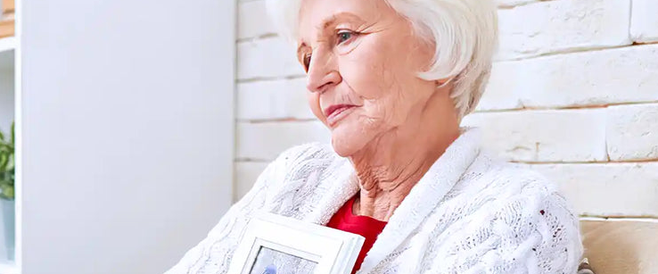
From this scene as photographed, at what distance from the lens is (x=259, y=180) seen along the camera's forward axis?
102cm

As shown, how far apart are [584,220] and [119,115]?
0.68m

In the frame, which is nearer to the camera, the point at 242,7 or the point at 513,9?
the point at 513,9

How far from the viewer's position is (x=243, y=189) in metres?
1.50

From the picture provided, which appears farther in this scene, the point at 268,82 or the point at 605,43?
the point at 268,82

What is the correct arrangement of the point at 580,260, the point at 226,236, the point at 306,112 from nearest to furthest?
the point at 580,260
the point at 226,236
the point at 306,112

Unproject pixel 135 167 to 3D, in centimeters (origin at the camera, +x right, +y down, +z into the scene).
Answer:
(-26, 4, 142)

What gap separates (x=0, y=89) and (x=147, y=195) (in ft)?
1.19

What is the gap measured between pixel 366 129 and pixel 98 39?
606 millimetres

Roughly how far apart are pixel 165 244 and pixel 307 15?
1.95 feet

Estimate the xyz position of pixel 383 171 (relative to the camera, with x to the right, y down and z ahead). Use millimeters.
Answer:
(47, 30, 930)

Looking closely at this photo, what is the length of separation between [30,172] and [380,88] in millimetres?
622

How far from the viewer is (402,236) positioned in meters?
0.84

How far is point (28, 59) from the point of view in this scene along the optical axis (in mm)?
1338

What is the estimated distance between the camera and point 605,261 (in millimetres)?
867

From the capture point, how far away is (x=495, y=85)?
1.14 meters

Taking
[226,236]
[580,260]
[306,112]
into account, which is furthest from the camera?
[306,112]

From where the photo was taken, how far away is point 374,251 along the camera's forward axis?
2.82 feet

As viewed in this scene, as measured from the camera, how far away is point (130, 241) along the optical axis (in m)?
1.41

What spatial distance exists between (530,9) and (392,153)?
281 mm

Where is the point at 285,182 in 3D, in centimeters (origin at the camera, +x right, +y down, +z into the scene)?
(-4, 4, 100)

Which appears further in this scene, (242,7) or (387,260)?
(242,7)

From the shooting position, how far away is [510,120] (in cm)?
113
